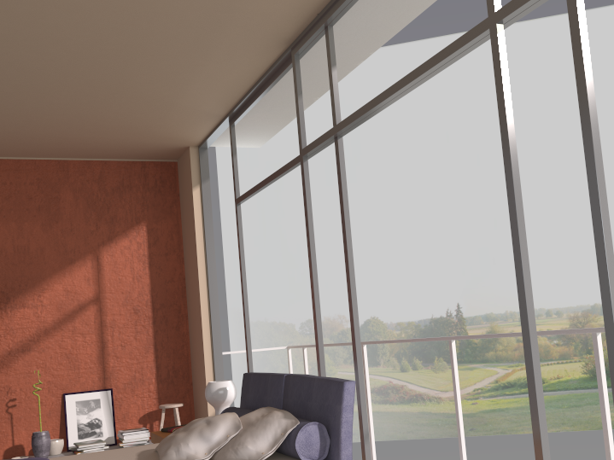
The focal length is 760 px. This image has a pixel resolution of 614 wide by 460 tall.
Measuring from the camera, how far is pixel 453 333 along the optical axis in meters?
23.3

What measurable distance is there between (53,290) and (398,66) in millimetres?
19007

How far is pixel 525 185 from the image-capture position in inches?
909

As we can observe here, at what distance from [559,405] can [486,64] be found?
10810 mm

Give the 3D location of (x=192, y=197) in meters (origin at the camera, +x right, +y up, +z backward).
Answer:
(-1.14, 0.32, -7.65)

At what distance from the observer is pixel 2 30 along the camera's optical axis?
4740mm

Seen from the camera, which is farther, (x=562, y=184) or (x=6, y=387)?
(x=562, y=184)

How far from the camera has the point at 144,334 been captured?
781cm

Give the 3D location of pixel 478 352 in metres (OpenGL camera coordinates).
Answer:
(5.30, -3.77, -22.97)

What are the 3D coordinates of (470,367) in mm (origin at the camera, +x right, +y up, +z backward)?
(5042, -4249, -23012)

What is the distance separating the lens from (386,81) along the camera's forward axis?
81.5 ft

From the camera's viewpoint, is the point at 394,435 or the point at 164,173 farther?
the point at 394,435

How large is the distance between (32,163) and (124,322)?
1.81 m

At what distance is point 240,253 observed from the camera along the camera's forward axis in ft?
21.9

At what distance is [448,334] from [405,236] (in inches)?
133

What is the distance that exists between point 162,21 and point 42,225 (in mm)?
3559

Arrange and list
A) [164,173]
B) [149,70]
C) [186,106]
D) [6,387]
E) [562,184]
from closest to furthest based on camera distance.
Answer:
[149,70], [186,106], [6,387], [164,173], [562,184]

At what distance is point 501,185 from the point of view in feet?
76.5

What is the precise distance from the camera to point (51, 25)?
471 cm

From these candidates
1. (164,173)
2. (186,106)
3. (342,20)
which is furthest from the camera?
(164,173)

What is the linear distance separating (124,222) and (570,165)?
17923mm

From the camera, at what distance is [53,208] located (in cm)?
769

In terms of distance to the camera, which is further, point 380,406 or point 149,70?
point 380,406
